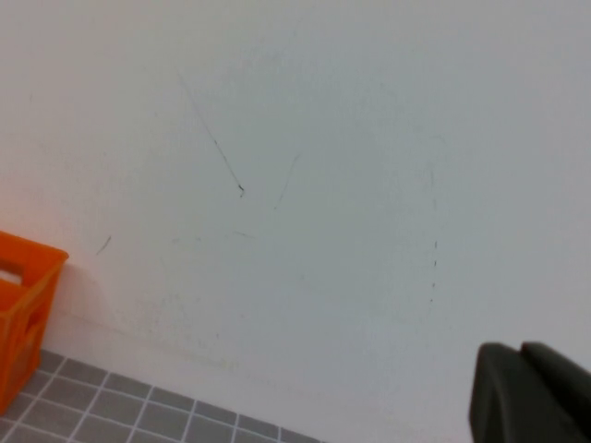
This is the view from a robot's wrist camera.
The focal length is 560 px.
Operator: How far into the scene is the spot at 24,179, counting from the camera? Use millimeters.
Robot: 554 millimeters.
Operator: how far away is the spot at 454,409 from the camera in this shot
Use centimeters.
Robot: 62.3 centimeters.
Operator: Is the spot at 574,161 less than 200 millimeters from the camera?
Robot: No.
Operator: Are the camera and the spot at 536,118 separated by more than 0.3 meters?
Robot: Yes.
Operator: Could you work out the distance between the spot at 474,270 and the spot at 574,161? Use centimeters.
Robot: 13.8 centimeters.
